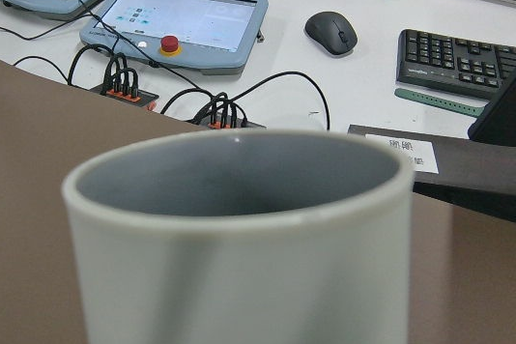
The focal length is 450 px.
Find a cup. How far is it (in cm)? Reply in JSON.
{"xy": [236, 247], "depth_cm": 8.4}
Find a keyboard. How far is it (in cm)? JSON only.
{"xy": [453, 62], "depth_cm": 73.7}
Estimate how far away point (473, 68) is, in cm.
72.4
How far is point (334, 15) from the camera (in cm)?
79.8
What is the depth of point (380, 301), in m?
0.096
